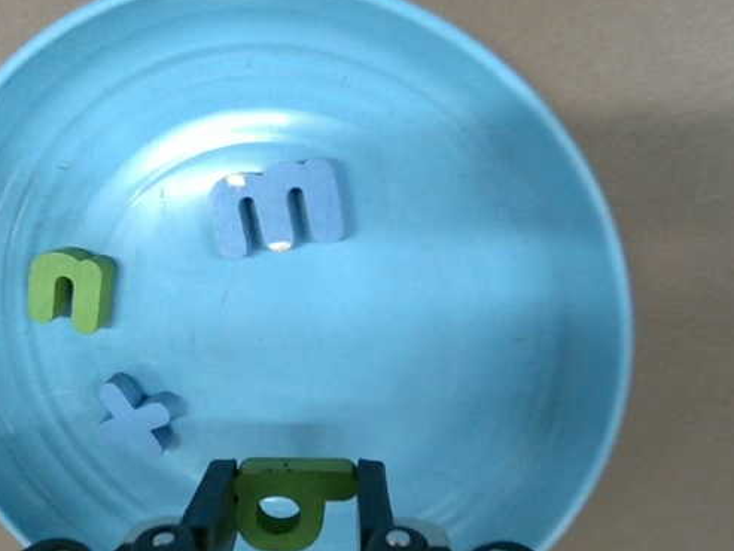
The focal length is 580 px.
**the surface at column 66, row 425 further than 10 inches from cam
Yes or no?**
no

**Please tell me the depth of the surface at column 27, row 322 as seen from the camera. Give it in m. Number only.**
0.177

